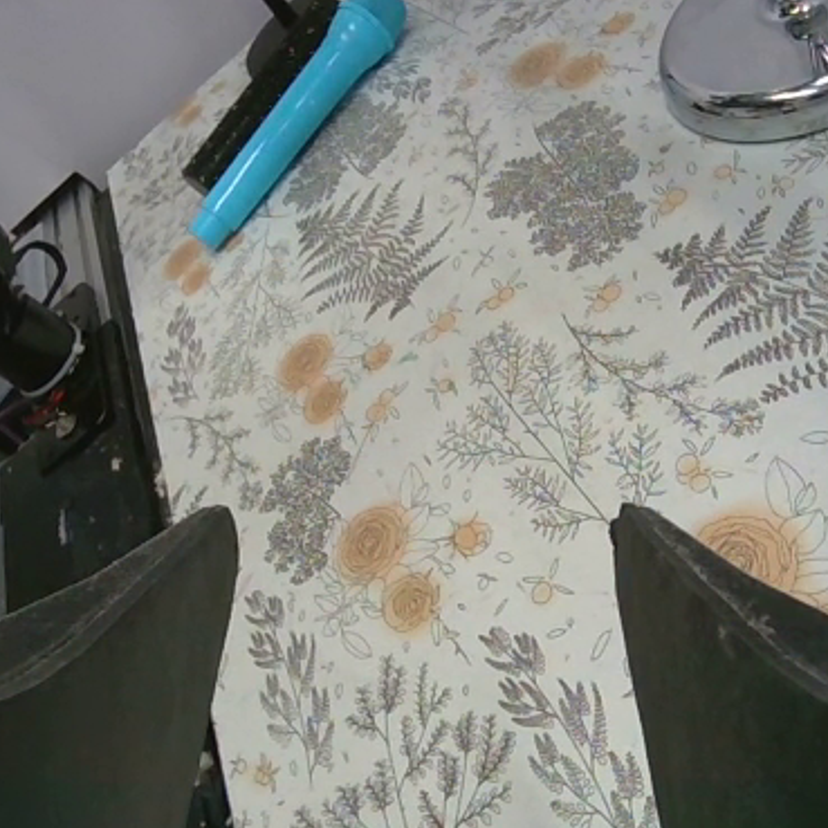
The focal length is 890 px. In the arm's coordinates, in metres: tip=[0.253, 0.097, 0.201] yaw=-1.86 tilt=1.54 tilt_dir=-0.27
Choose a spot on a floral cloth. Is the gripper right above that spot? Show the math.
Floral cloth: at (523, 306)
Going straight down, the gripper lands at: (735, 795)
Error right in the image ~ -0.057 m
Error up in the image ~ 0.241 m
Image right, in the arm's axes = (cos(yaw), sin(yaw)) = (cos(-1.86), sin(-1.86)) = (-0.285, -0.958)
Image up, in the arm's axes = (-sin(yaw), cos(yaw)) = (0.958, -0.285)
Move = error right * image right + error up * image up = -0.057 * (-0.285, -0.958) + 0.241 * (0.958, -0.285) = (0.247, -0.014) m
New position = tip + move = (0.253, 0.097) + (0.247, -0.014) = (0.500, 0.083) m
Length of the move = sqrt(0.247**2 + (-0.014)**2) = 0.247 m
Lined up (within 0.02 m)? 0.247 >= 0.02, so no
